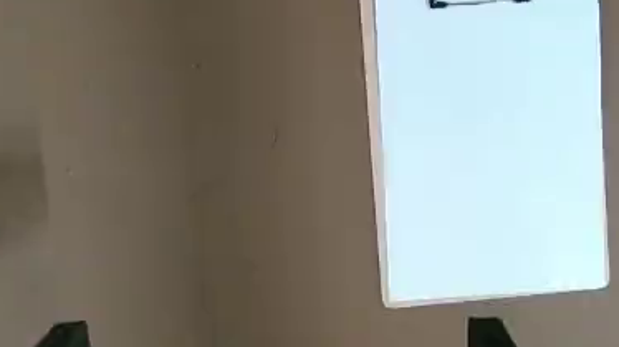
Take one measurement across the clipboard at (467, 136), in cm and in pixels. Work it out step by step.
True span: about 21.9 cm
Endpoints: (372, 143), (601, 127)
Span in the image = sqrt((601 - 372)^2 + (143 - 127)^2) = 230 px
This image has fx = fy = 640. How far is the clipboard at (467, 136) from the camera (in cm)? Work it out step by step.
Distance = focal length * true span / span in the image = 640 * 21.9 / 230 = 60.9 cm
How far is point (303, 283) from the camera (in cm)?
60.8
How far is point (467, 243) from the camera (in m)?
0.61
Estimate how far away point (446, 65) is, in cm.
59.9
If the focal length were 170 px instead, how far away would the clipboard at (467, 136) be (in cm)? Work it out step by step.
Distance = focal length * true span / span in the image = 170 * 21.9 / 230 = 16.2 cm
